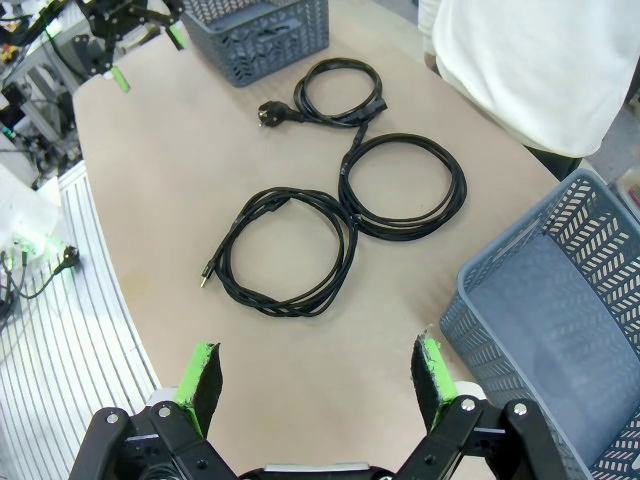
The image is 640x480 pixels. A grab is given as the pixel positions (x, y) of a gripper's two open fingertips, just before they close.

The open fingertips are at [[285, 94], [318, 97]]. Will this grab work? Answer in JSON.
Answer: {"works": true}

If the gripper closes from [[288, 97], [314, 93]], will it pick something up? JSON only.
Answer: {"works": true}

